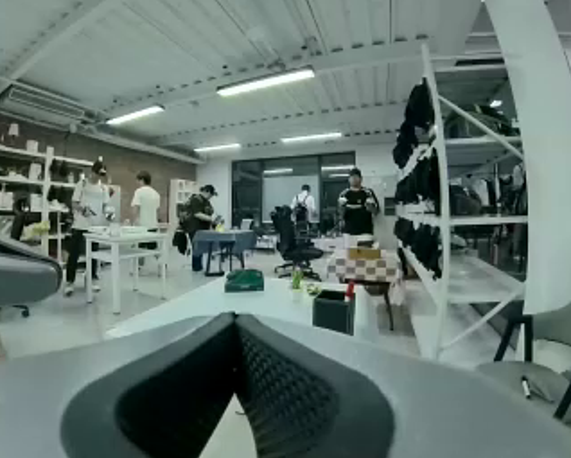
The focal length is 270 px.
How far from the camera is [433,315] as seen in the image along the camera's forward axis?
91.22 inches

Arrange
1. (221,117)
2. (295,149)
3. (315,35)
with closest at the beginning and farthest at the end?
(315,35), (221,117), (295,149)

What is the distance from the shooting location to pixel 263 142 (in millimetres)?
5045

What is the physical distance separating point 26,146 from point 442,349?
5.217 metres

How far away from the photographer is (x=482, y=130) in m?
1.334

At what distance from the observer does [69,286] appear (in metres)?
2.624

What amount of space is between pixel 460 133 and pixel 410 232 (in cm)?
102.9

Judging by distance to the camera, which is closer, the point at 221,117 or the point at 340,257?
the point at 340,257

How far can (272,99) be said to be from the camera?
391.4 centimetres

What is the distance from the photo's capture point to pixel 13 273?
0.381 feet

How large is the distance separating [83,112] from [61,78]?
3.048 feet

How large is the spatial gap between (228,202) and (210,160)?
933 mm

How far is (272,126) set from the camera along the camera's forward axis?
187.59 inches

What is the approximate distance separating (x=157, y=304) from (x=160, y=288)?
57.6cm

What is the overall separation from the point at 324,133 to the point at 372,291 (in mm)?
3165

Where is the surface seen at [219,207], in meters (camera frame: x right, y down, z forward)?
(-1.300, -0.417, 5.290)

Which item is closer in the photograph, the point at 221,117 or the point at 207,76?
the point at 207,76

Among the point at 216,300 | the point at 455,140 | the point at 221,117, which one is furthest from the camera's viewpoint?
the point at 221,117

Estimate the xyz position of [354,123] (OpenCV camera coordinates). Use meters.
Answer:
(1.371, -1.982, 4.949)

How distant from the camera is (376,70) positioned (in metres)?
3.145

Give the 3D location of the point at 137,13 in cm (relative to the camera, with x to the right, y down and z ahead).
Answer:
(-128.4, -193.1, 172.9)

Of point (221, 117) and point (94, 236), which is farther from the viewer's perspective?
point (221, 117)

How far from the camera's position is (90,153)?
3975 millimetres
